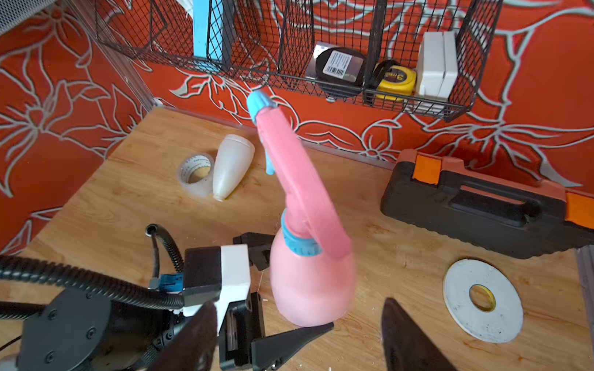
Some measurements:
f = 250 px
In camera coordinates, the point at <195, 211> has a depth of 59.3cm.
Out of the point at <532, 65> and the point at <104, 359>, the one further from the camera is the point at <532, 65>.
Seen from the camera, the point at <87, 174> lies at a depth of 72.5cm.
